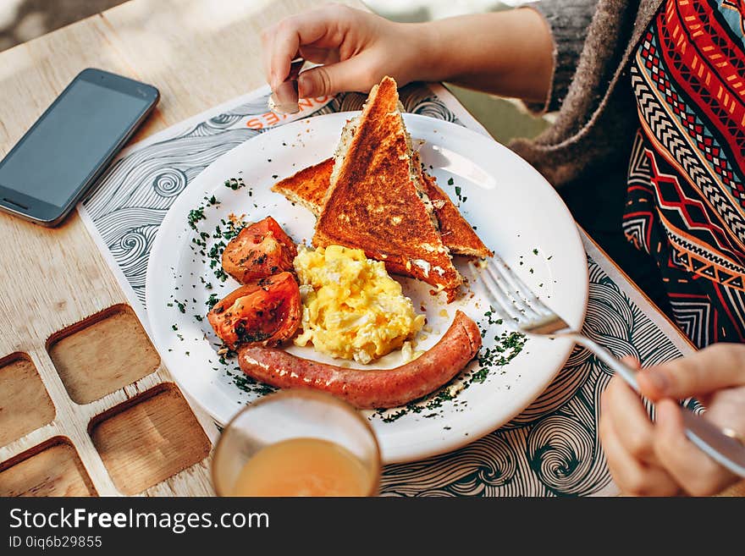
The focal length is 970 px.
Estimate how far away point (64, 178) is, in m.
0.696
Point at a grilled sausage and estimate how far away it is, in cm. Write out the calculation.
Position in the image: (370, 380)
Endpoints: (248, 375), (475, 355)
Apparent span = sqrt((475 - 248)**2 + (375 - 355)**2) = 228 px
True span ~ 13.6 cm
Distance from the camera = focal length * true span / apparent span = 970 * 13.6 / 228 = 57.9 cm
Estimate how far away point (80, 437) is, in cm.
59.3
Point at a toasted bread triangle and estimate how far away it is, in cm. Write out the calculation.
Position in the image: (384, 197)
Endpoints: (372, 89), (449, 299)
Apparent span = sqrt((449 - 372)**2 + (299 - 89)**2) = 224 px
True span ~ 15.5 cm
Distance from the camera = focal length * true span / apparent span = 970 * 15.5 / 224 = 67.1 cm
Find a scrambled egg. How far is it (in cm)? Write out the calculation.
Position in the image: (352, 305)
Endpoints: (296, 257), (401, 345)
Apparent span = sqrt((401 - 296)**2 + (345 - 257)**2) = 137 px
True span ~ 8.7 cm
Distance from the camera = focal length * true span / apparent span = 970 * 8.7 / 137 = 61.6 cm
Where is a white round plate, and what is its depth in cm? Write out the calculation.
Position in the image: (481, 200)
Endpoints: (149, 265), (586, 289)
Apparent span = sqrt((586 - 149)**2 + (289 - 265)**2) = 438 px
True span ~ 28.9 cm
Distance from the camera = focal length * true span / apparent span = 970 * 28.9 / 438 = 64.0 cm
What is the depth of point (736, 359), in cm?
50.9
